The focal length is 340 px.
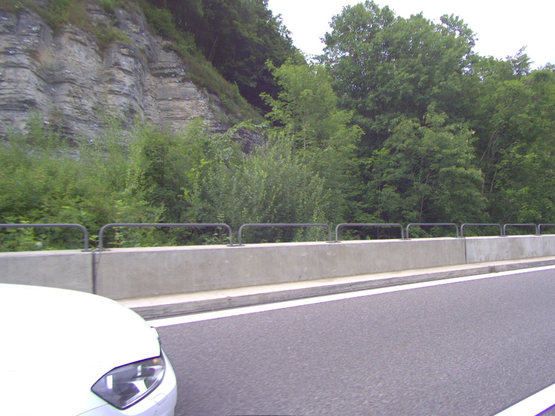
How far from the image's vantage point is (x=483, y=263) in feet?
30.7

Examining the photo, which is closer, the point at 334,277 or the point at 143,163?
the point at 334,277

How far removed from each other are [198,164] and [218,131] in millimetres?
2147

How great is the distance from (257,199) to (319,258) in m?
3.61

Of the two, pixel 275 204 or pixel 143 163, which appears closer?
pixel 275 204

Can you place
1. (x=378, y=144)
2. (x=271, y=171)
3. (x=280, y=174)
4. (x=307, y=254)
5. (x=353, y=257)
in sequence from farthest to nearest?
(x=378, y=144)
(x=280, y=174)
(x=271, y=171)
(x=353, y=257)
(x=307, y=254)

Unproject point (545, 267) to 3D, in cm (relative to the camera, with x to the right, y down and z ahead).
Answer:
(756, 161, 992)

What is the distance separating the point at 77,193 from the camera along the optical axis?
867cm

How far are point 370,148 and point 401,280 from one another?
21955 mm

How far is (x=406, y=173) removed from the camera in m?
25.2

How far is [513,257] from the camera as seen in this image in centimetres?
1081

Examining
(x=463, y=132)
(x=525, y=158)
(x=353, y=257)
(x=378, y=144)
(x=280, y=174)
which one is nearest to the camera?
(x=353, y=257)

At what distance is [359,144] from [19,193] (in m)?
24.7

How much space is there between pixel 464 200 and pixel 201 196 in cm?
1629

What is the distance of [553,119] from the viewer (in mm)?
23062

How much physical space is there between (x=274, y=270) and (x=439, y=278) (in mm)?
3924

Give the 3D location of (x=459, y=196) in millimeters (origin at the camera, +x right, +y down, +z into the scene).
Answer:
(10928, -680, 21019)

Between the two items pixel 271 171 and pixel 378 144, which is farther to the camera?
pixel 378 144

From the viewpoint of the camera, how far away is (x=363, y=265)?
7879 mm

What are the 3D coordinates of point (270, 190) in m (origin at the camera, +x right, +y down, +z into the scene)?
(-0.25, -0.55, 11.28)

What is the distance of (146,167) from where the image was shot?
12.3m

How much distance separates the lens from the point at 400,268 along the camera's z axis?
326 inches

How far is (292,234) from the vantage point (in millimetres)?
10590
